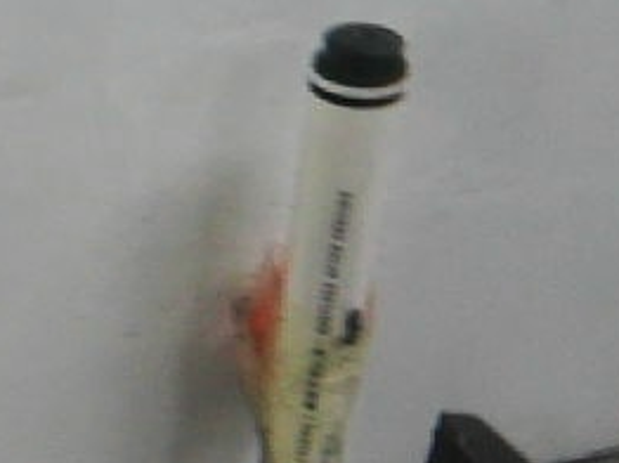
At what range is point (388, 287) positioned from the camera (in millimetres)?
217

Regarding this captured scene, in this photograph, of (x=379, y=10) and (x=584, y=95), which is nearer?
(x=379, y=10)

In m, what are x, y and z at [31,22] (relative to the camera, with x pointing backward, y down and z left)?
(-0.159, -0.029, 0.039)

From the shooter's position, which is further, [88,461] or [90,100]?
[88,461]

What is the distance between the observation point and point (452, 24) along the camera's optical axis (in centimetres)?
19.4

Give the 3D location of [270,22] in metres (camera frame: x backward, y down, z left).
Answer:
(-0.177, -0.032, 0.006)

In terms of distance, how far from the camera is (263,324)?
207 millimetres

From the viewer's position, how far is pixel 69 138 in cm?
17.0

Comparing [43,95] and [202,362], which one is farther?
[202,362]

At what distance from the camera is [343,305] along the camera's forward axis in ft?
0.51

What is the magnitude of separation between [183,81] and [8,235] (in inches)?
1.39

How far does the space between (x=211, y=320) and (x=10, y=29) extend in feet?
0.21

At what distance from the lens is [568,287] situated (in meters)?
0.24

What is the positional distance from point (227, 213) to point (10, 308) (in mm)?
38

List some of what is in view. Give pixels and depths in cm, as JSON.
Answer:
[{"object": "marker", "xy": [331, 275], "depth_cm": 15.0}]

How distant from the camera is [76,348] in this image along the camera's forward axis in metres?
0.19

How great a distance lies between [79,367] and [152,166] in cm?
3.7

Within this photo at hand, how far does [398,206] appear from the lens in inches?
8.16
